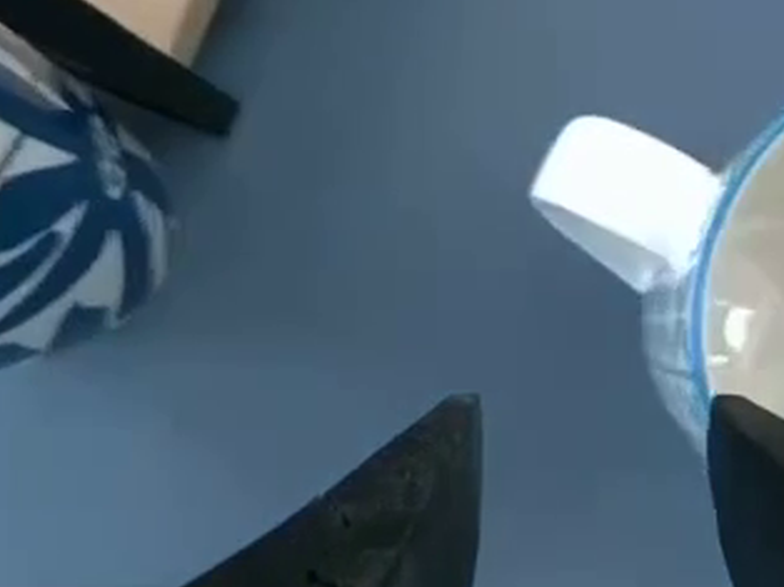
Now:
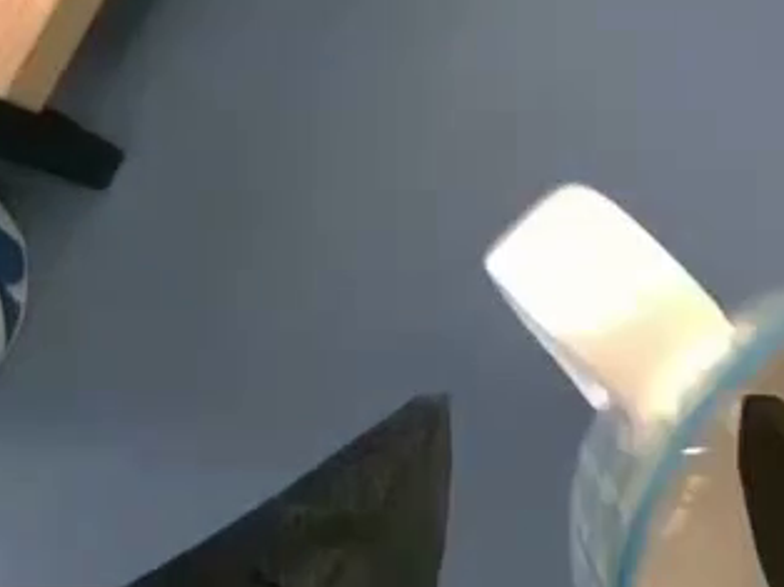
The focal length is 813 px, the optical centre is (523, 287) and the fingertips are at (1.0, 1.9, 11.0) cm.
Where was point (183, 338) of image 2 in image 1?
[306, 253]
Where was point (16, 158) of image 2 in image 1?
[164, 112]
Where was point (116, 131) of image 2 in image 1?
[233, 87]
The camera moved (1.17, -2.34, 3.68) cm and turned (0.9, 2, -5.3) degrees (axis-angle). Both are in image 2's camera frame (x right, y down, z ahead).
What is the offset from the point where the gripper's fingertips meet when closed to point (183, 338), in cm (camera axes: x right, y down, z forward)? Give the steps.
Same point in image 1: (306, 253)
Lens distortion: small
Without the rotation = (306, 253) rotated by (-0.9, -2, 5.3) degrees = (279, 244)
Disparity in x = 279 − 183 = 96 px
Pixels from centre = 279 − 523 = -244 px
Depth = (focal length × move right − pixels from centre × move ahead) / disparity = (813 × 1.17 − (-244) × 3.68) / 96 = (951.21 − (-897.92)) / 96 = 1849.13 / 96 = 19.3 cm
Right of the camera = (x − centre x) × depth / focal length = (183 − 523) × 19.3 / 813 = -8.1 cm
Down from the camera = (y − centre y) × depth / focal length = (338 − 287) × 19.3 / 813 = 1.2 cm
From the fingertips = (right, down, depth) − fingertips = (-8.1, 1.2, 19.3) − (1.0, 1.9, 11.0) = (-9.1, -0.7, 8.3) cm
Is that point where the fingertips would close? no
